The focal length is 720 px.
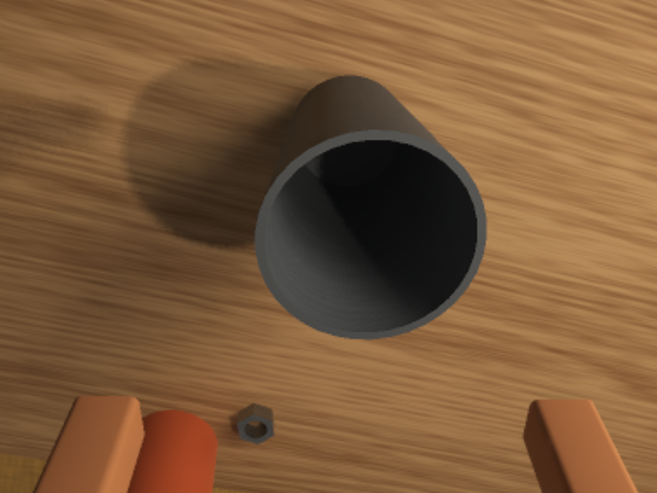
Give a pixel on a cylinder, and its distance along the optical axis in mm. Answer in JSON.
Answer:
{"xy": [168, 490], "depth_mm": 343}

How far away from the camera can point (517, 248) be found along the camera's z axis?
36.0 cm

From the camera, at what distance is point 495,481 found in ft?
1.421

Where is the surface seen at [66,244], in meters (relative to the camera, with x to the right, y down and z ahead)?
(-0.126, -0.001, 0.347)

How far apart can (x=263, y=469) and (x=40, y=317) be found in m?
0.156

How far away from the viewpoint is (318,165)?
1.086ft

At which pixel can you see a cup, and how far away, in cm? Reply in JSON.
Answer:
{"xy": [367, 217], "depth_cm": 31.2}

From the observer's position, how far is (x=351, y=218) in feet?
1.023

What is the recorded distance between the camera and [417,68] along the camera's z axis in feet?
1.042

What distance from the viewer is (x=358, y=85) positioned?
0.292 m

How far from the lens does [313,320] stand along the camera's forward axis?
245mm

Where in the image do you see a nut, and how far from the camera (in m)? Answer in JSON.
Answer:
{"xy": [256, 431], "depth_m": 0.400}

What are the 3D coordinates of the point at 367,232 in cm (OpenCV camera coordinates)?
(1.6, -0.5, 30.2)

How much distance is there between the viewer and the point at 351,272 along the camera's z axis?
0.912 ft
